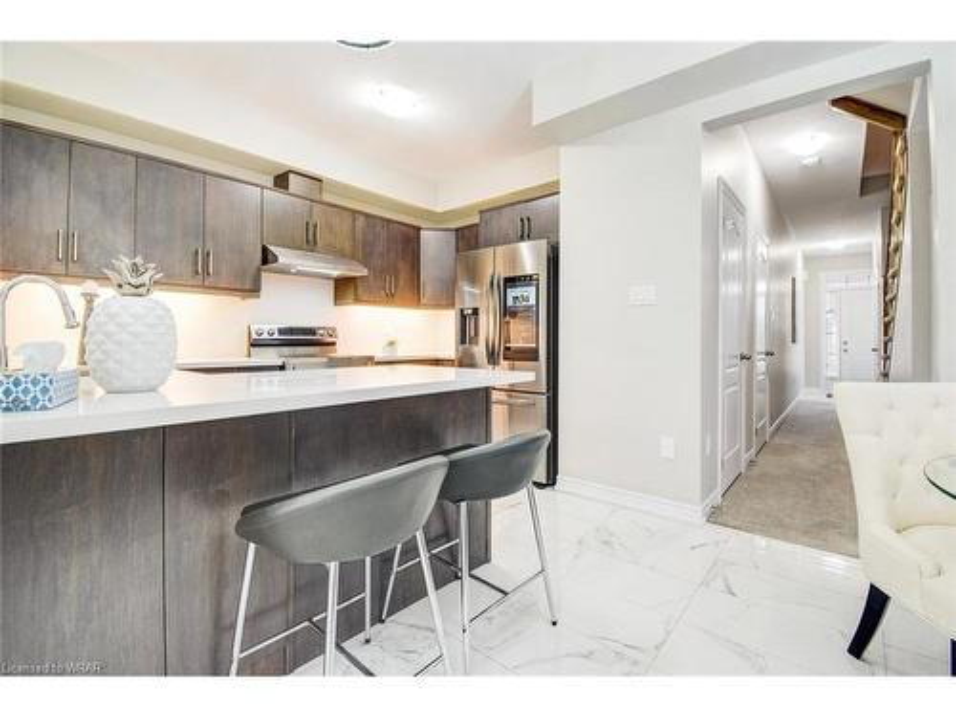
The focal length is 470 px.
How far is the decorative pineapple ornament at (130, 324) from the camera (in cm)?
119.7
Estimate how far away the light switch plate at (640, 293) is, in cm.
291.4
